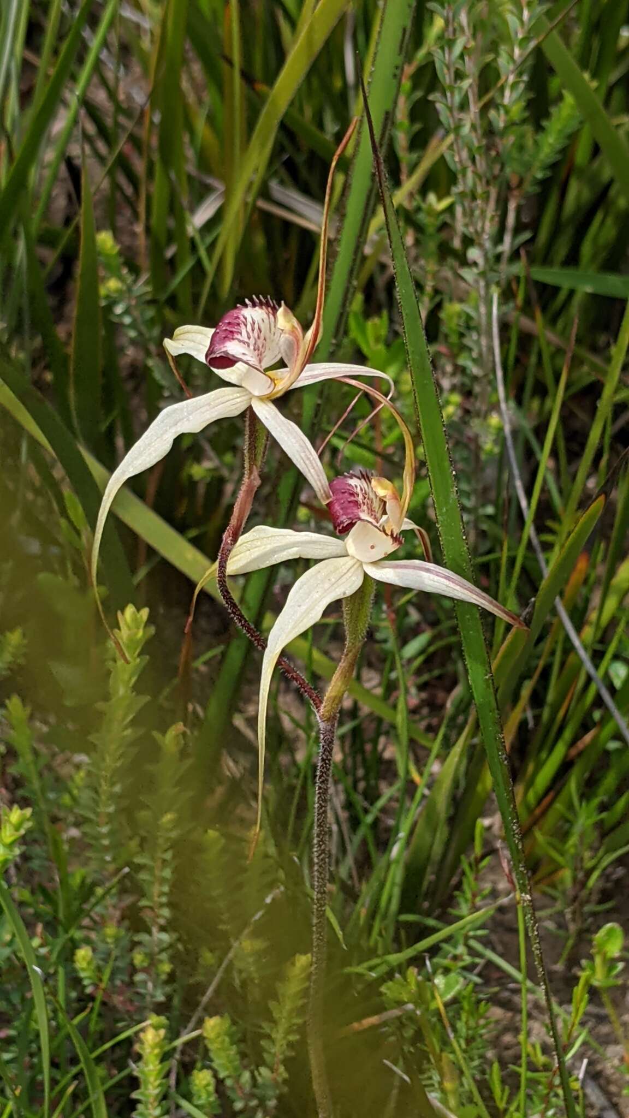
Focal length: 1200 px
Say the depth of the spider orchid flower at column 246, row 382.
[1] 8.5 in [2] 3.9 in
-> 1
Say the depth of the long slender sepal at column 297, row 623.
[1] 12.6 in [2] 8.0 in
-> 2
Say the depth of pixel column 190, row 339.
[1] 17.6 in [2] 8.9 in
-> 2
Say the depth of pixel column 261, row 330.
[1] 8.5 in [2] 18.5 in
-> 1
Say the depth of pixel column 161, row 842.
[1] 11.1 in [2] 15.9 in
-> 1
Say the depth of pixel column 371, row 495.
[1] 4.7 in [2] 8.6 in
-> 2
